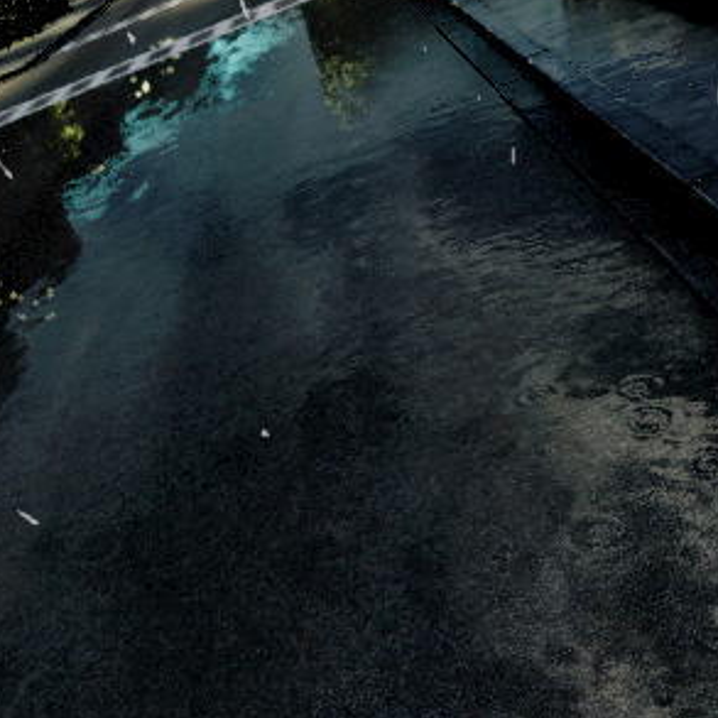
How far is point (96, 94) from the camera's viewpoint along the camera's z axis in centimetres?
2330

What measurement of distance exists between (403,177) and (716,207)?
413 cm

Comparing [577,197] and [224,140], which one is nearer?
[577,197]

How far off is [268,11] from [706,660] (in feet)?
82.5

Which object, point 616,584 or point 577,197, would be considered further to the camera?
point 577,197

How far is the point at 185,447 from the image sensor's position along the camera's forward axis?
603 centimetres

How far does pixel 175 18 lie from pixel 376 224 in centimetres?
2814

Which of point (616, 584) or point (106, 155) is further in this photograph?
point (106, 155)

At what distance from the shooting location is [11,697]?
14.0ft

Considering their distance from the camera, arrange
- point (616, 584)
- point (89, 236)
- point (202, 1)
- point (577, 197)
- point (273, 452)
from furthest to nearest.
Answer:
point (202, 1)
point (89, 236)
point (577, 197)
point (273, 452)
point (616, 584)

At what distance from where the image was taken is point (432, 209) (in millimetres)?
8469

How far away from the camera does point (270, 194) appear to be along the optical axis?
1057cm

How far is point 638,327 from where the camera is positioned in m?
5.62

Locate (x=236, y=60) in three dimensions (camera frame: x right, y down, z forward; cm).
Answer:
(-305, -707, 2000)

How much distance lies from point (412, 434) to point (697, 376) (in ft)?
5.79

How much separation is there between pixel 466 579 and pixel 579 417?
4.64 ft

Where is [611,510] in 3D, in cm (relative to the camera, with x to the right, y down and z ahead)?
(134, 83, 424)

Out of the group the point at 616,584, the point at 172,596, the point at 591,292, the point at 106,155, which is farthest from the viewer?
the point at 106,155

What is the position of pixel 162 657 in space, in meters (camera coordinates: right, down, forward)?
(-1.12, 1.71, 4.21)

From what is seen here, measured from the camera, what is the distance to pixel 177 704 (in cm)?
390

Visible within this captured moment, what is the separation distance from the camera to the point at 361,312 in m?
7.04

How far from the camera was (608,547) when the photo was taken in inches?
159

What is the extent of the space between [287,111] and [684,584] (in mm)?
11853
